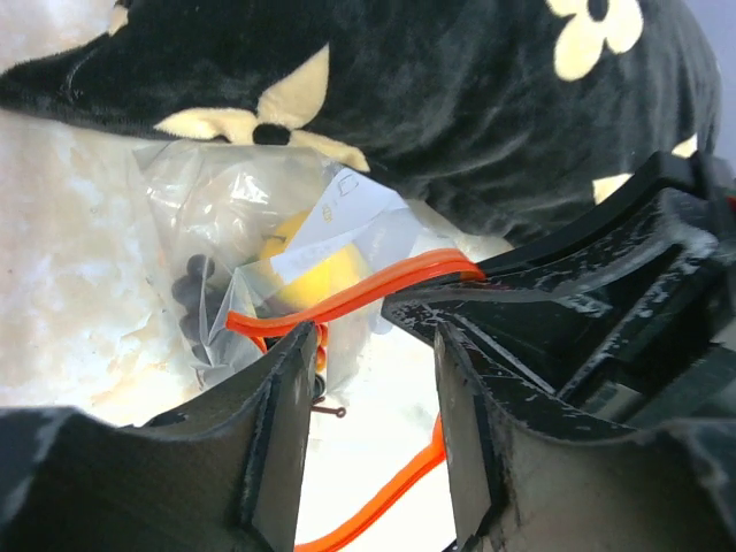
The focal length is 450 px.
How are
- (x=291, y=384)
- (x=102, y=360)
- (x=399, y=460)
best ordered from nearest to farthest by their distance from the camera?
1. (x=291, y=384)
2. (x=102, y=360)
3. (x=399, y=460)

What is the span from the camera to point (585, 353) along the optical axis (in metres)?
0.15

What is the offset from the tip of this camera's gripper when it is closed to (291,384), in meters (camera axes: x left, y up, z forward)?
(0.021, -0.007, -0.042)

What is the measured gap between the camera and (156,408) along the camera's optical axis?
32.6cm

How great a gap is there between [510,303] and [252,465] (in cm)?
11.0

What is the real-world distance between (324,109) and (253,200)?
0.326 ft

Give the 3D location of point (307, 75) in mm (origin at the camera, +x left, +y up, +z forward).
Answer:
(43, 132, 293)

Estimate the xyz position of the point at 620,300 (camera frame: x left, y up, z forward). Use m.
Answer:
(-0.073, -0.007, 0.132)

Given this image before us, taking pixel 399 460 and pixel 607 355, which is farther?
pixel 399 460

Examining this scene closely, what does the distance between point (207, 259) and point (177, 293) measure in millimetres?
34

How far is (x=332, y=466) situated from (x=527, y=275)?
305 millimetres

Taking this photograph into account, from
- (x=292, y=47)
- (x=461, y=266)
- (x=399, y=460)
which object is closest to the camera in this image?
(x=461, y=266)

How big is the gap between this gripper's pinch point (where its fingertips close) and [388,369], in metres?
0.30

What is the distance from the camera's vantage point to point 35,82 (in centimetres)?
27.3

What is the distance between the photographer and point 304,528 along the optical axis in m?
0.38

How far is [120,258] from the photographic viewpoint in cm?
32.4

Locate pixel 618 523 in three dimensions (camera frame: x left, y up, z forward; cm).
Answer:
(-2.4, -2.4, 4.4)

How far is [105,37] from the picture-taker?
0.904ft

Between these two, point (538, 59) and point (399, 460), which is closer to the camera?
point (538, 59)

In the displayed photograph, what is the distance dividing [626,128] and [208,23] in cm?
32.7

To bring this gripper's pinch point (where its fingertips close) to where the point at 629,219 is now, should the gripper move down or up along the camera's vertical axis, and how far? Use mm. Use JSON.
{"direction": "up", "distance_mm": 37}

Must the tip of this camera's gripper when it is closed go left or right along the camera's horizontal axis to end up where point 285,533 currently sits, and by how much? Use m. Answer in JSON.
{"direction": "left", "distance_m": 0.022}

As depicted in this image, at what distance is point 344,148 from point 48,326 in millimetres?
248

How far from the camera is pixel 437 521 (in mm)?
449

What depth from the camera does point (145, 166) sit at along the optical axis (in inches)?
13.36

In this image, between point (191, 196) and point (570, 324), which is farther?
point (191, 196)

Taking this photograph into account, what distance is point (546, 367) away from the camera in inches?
6.41
